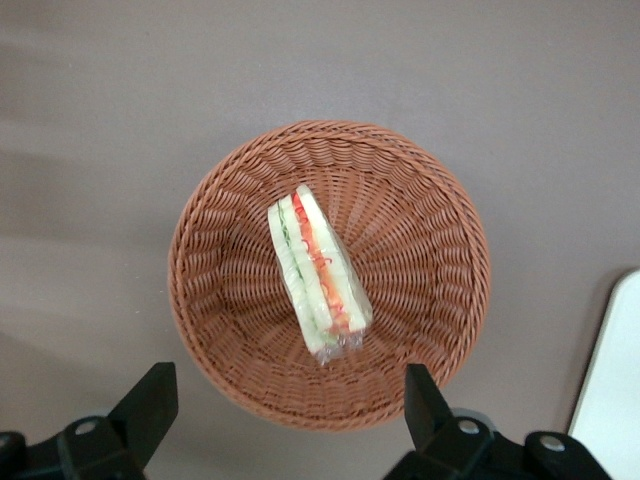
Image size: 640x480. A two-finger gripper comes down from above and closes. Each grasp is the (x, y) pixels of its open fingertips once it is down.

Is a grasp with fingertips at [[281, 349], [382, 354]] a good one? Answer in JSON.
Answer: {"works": false, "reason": "off_balance"}

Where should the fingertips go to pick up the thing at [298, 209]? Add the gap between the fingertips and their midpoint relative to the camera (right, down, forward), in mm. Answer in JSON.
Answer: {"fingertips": [[280, 321], [367, 263]], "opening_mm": 84, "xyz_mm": [1, 38, 307]}

